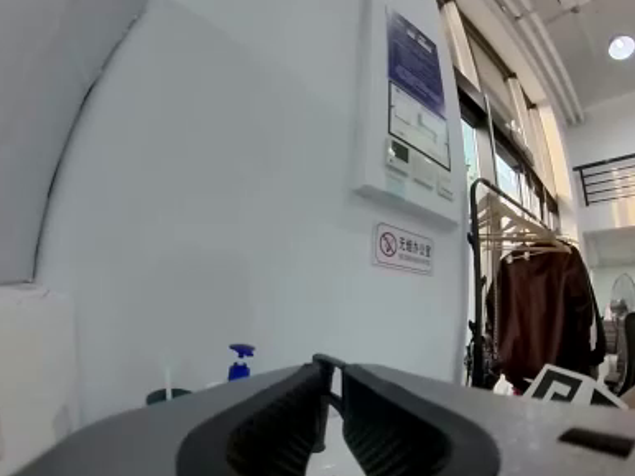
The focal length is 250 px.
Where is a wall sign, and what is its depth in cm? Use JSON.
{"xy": [400, 249], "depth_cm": 68.4}
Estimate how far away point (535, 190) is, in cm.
250.4
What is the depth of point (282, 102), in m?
0.529
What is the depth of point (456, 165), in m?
0.829
